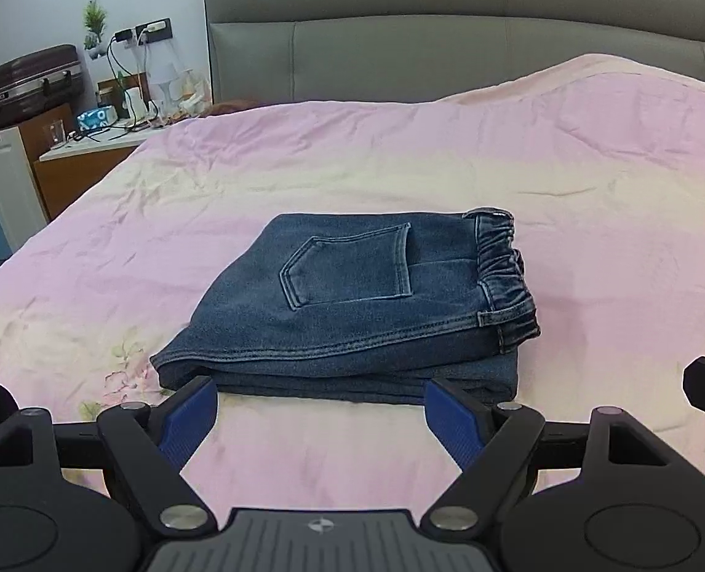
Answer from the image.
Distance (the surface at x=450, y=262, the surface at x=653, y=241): 36 centimeters
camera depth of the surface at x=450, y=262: 44 centimeters
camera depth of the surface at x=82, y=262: 59 centimeters
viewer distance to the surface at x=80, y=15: 151 centimeters
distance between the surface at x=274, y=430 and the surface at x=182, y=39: 170 centimeters
